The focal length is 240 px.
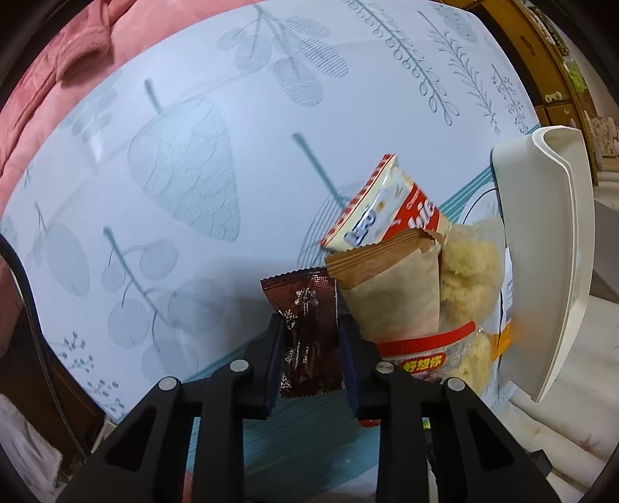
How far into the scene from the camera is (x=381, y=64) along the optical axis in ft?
0.40

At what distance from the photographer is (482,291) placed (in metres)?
0.13

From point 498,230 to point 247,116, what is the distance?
0.19m

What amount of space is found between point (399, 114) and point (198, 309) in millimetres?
174

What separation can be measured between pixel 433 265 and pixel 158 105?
0.17 metres

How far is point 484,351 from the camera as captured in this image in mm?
161

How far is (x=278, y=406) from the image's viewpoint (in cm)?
14.1

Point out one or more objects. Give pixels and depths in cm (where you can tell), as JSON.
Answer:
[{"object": "pink blanket", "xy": [58, 58]}, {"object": "tan paper packet", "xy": [390, 294], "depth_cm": 11.2}, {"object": "wooden cabinet", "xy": [557, 97]}, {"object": "dark brown snack packet", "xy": [307, 329], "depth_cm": 11.4}]

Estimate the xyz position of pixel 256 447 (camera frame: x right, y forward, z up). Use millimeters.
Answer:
(-41, 144, -147)

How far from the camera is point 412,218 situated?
12.4 cm

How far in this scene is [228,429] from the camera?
0.163 ft

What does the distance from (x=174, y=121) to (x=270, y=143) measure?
5.6cm

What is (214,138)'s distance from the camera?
106 mm

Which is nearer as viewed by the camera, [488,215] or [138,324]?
[138,324]

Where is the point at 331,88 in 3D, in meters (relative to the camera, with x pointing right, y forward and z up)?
(0.014, 0.116, 0.106)

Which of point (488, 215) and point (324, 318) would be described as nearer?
point (324, 318)

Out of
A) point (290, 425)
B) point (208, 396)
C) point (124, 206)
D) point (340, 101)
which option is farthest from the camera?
point (290, 425)

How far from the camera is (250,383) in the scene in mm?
72
